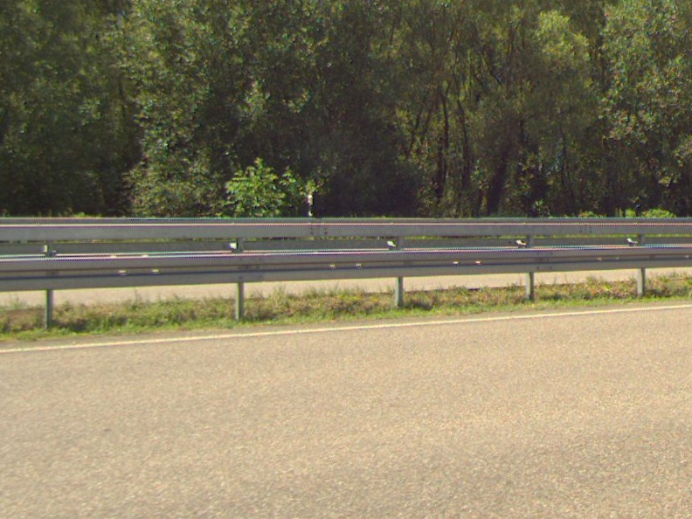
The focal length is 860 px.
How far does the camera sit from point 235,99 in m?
28.0

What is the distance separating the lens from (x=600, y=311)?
32.7 ft

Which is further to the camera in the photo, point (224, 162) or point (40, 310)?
point (224, 162)

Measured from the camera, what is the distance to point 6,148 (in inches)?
1003

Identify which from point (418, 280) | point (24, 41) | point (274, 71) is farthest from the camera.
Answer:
point (274, 71)

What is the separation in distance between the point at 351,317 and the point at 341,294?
5.37 ft

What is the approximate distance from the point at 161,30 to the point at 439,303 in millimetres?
21284

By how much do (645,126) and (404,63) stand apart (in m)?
11.9

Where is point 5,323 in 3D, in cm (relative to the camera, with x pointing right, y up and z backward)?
(-333, -59, -945)

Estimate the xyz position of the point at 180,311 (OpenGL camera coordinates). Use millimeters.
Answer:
(-1773, -532, -10051)

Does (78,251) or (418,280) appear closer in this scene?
(78,251)

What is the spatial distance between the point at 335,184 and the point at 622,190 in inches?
502

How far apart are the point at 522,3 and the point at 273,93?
12593 mm

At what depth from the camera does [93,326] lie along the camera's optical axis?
30.1 feet

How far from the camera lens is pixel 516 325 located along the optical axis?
8.82m

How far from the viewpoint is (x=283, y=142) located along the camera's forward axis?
96.5 feet

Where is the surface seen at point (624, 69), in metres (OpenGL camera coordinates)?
(11.85, 7.78, -34.99)

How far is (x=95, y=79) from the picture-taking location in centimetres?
2920

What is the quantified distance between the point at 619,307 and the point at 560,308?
825 mm

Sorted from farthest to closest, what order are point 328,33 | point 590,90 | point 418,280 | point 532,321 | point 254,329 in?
point 590,90, point 328,33, point 418,280, point 532,321, point 254,329

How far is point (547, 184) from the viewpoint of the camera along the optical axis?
41030 mm

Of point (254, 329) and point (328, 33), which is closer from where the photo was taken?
point (254, 329)

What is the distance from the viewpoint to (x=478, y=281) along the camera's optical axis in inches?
486
